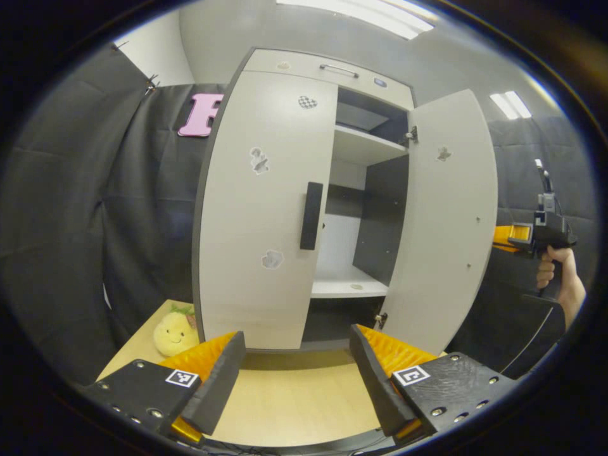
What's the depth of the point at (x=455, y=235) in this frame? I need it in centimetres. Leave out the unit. 36.0
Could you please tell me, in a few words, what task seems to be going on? Opening or closing a cabinet door
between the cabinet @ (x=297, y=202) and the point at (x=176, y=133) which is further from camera point at (x=176, y=133)
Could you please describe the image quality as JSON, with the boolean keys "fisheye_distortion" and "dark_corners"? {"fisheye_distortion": true, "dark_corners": true}
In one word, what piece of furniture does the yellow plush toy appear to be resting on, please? Table
